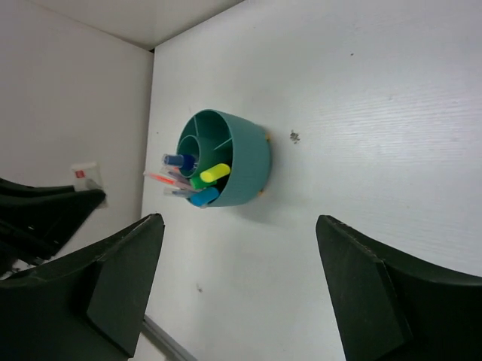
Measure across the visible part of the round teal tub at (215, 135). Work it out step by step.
Physical size ≈ 13.7 cm
Edges: (224, 113), (224, 206)
Size in pixels = 206 - 113 = 93 px
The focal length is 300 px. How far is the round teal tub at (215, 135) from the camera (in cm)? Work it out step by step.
Distance from the camera = focal length · physical size / size in pixels = 300 · 13.7 / 93 = 44.2 cm
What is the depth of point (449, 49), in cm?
30.4
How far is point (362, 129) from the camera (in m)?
0.367
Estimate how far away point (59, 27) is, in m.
0.661
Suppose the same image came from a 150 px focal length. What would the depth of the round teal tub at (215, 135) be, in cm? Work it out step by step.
Distance from the camera = focal length · physical size / size in pixels = 150 · 13.7 / 93 = 22.1 cm
